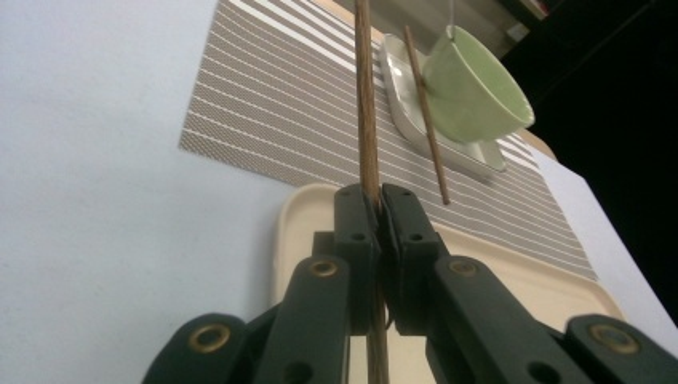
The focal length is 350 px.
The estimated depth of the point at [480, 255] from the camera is 10.5 in.
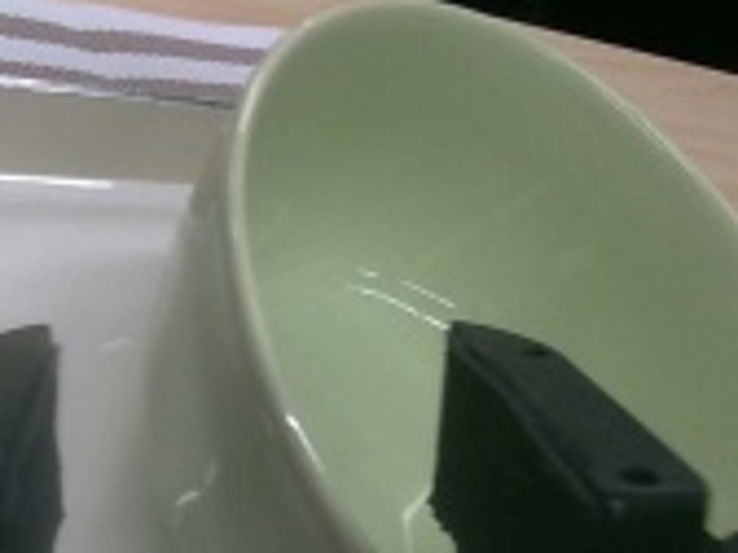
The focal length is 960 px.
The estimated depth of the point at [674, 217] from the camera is 7.4 in.
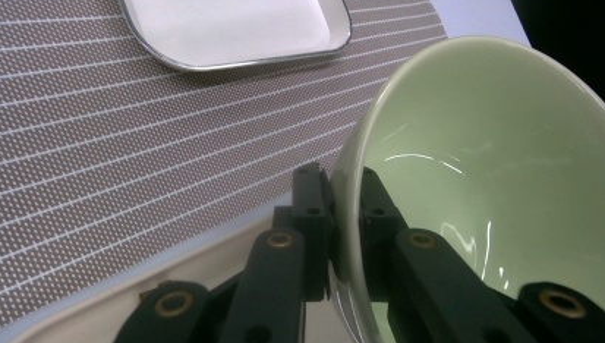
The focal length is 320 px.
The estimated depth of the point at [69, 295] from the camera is 5.4 in.
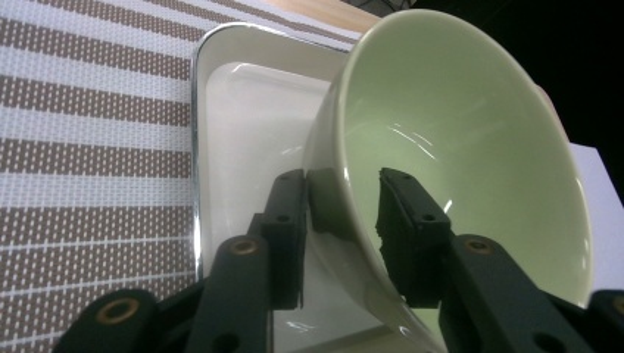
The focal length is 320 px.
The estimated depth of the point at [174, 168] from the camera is 4.9 in.
